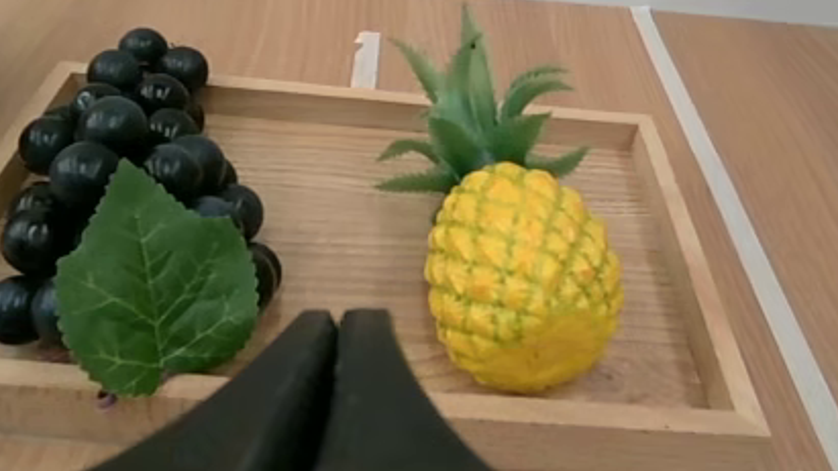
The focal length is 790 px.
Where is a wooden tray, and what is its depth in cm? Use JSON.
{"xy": [665, 406], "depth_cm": 24.8}
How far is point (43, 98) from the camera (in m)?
0.319
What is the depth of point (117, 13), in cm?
42.5
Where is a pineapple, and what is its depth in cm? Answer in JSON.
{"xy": [525, 294], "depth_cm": 21.4}
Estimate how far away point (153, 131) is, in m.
0.276
